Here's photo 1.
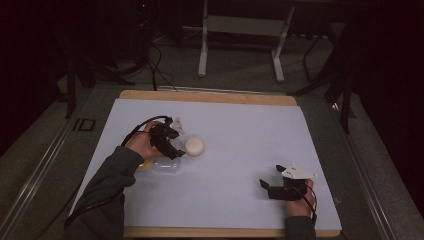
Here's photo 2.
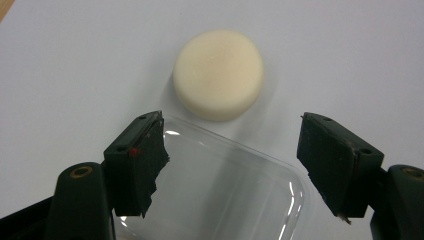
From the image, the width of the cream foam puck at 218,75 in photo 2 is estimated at 2.5 inches.
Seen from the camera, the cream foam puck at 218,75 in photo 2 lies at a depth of 5.8 inches.
